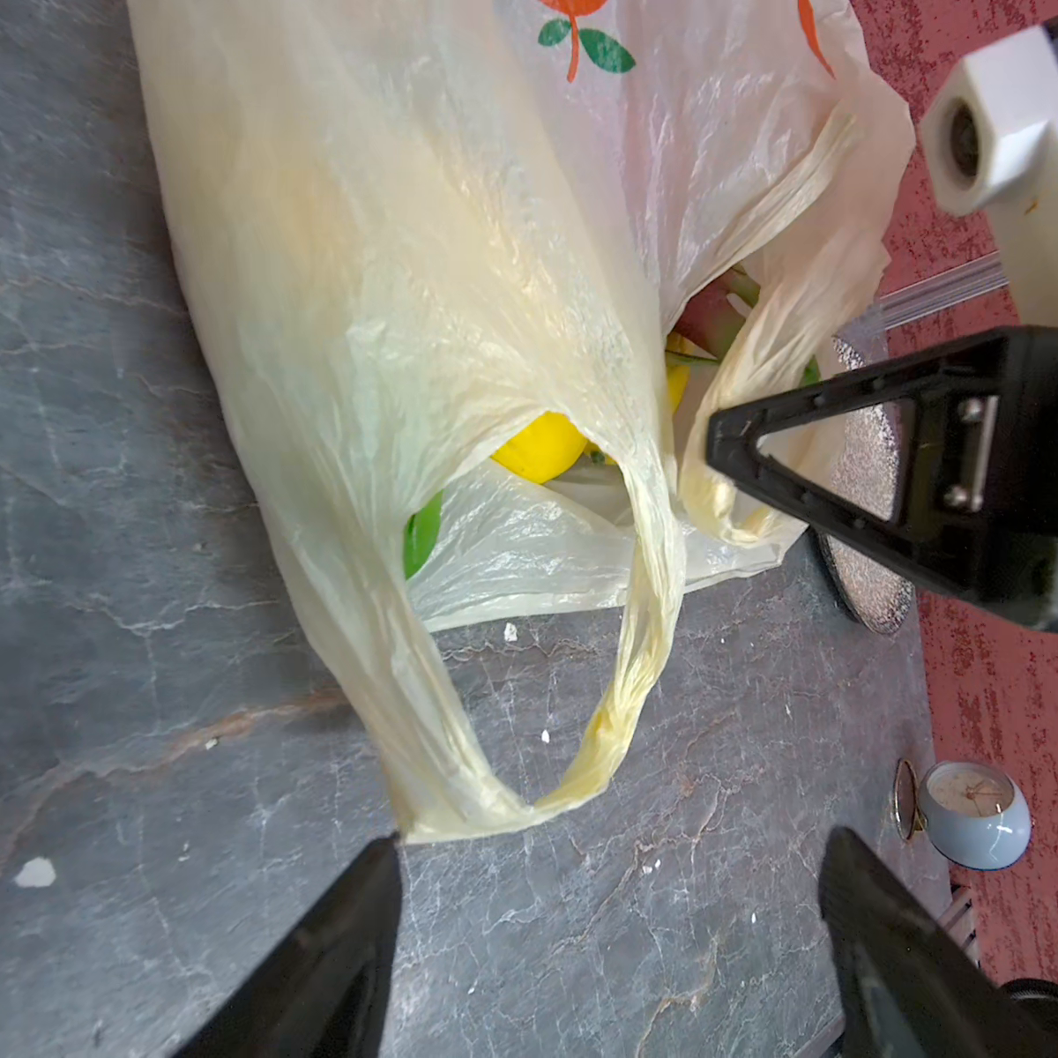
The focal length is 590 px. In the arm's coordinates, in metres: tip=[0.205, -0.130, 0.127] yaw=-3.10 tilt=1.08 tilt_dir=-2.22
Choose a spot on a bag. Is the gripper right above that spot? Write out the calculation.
Bag: pixel (463, 189)
Where the gripper would land: (289, 795)
Offset right in the picture ~ -0.014 m (measured in the arm's xy plane; from this camera angle, the point appears right of the landing spot)
Offset up in the picture ~ 0.135 m
Picture right, in the arm's axes = (cos(yaw), sin(yaw)) = (cos(-3.10), sin(-3.10)) = (-0.999, -0.042)
Picture up, in the arm's axes = (-sin(yaw), cos(yaw)) = (0.042, -0.999)
Move = offset right * picture right + offset up * picture up = -0.014 * (-0.999, -0.042) + 0.135 * (0.042, -0.999) = (0.020, -0.134) m
Target = tip + move = (0.205, -0.130) + (0.020, -0.134) = (0.225, -0.264) m
Distance to move = sqrt(0.020**2 + (-0.134)**2) = 0.135 m
Lined up (within 0.02 m)? 0.135 >= 0.02, so no
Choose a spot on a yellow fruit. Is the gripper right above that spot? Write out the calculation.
Yellow fruit: pixel (551, 457)
Where the gripper would land: (289, 795)
Offset right in the picture ~ 0.061 m
Offset up in the picture ~ 0.106 m
Picture right, in the arm's axes = (cos(yaw), sin(yaw)) = (cos(-3.10), sin(-3.10)) = (-0.999, -0.042)
Picture up, in the arm's axes = (-sin(yaw), cos(yaw)) = (0.042, -0.999)
Move = offset right * picture right + offset up * picture up = 0.061 * (-0.999, -0.042) + 0.106 * (0.042, -0.999) = (-0.056, -0.108) m
Target = tip + move = (0.205, -0.130) + (-0.056, -0.108) = (0.149, -0.238) m
Distance to move = sqrt((-0.056)**2 + (-0.108)**2) = 0.122 m
Lined up (within 0.02 m)? 0.122 >= 0.02, so no
